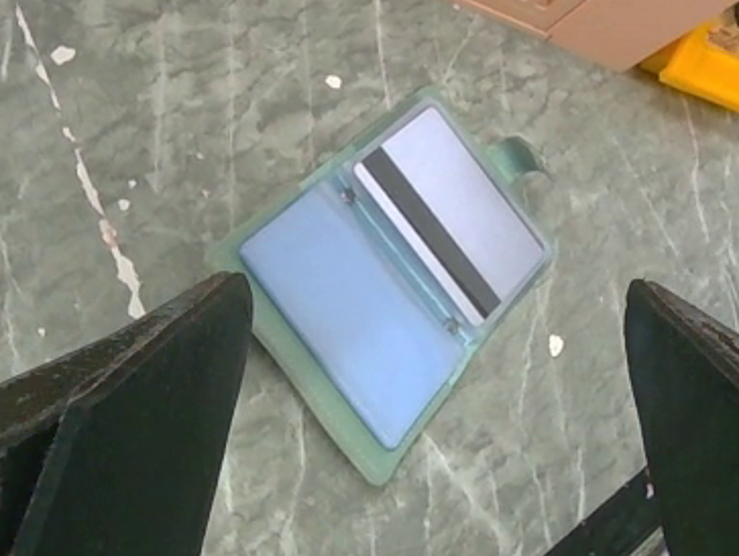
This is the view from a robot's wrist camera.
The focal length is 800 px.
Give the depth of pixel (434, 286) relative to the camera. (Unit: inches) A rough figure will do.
13 inches

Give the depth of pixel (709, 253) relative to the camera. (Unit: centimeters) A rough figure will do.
46 centimeters

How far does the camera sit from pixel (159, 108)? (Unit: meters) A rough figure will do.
0.31 meters

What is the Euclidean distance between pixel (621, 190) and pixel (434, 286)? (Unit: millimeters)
160 millimeters

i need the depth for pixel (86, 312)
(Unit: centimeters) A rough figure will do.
28 centimeters

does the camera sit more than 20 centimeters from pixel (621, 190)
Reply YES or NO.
YES

